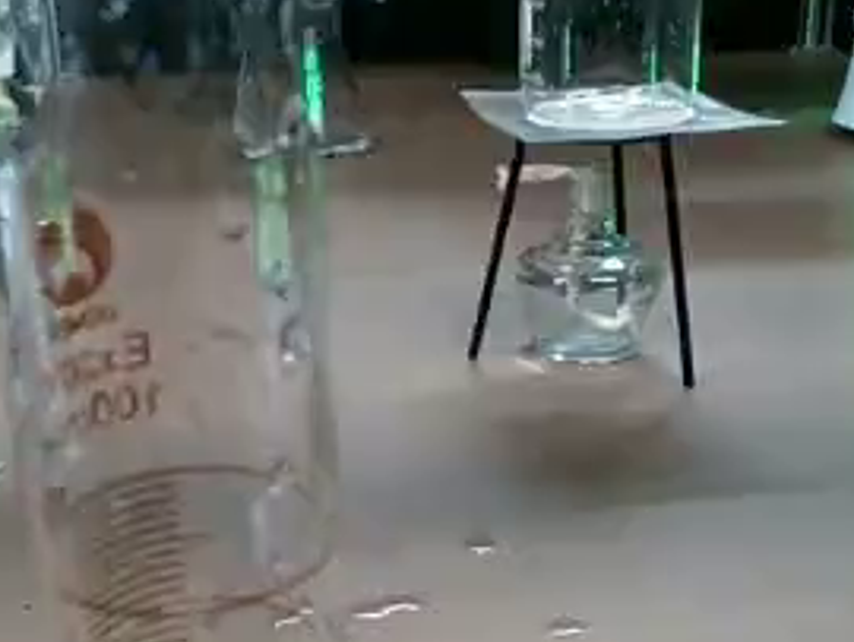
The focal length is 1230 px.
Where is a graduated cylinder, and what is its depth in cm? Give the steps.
Pixel: (153, 453)
Edge pixels: (31, 515), (334, 489)
Size in pixels = sqrt((334 - 31)^2 + (515 - 489)^2) = 304 px
Actual size: about 3.1 cm
Distance from the camera = focal length * actual size / size in pixels = 1230 * 3.1 / 304 = 12.5 cm
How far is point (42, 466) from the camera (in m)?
0.122
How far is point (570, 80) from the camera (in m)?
0.594
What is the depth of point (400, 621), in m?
0.428
